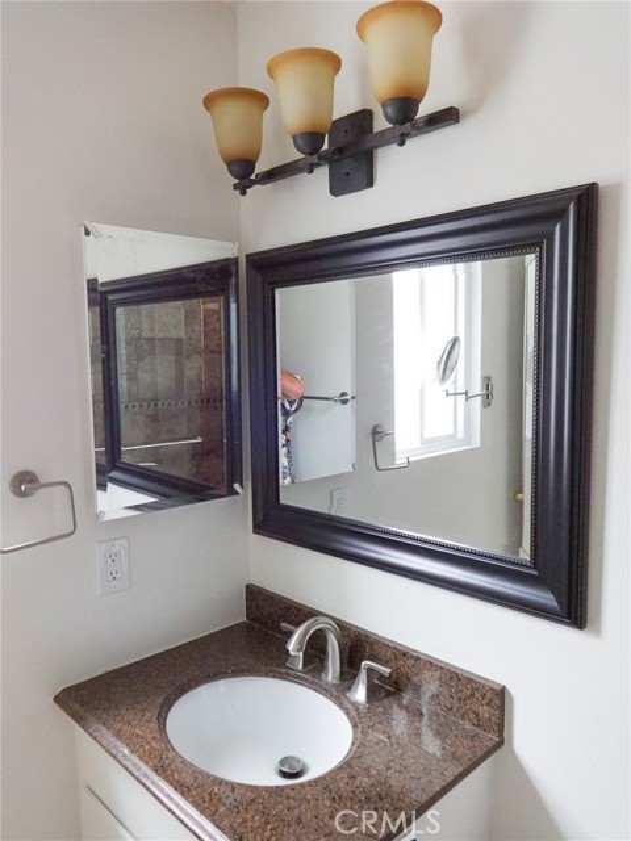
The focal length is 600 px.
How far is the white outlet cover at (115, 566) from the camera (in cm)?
134.9
